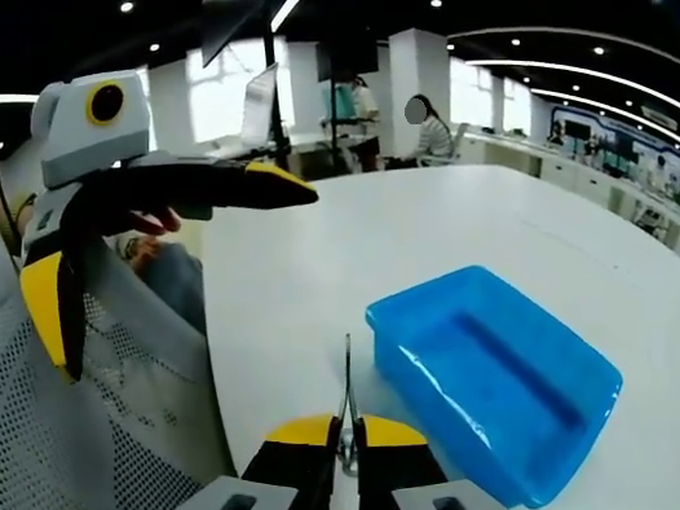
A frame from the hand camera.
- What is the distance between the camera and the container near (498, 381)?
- 16.9 cm
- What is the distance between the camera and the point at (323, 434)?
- 7.8 cm
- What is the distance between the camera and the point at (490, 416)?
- 14.4 cm
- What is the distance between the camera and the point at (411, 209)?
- 50.8 cm
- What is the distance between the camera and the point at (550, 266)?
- 31.2 cm
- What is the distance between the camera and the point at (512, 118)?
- 456.8 cm
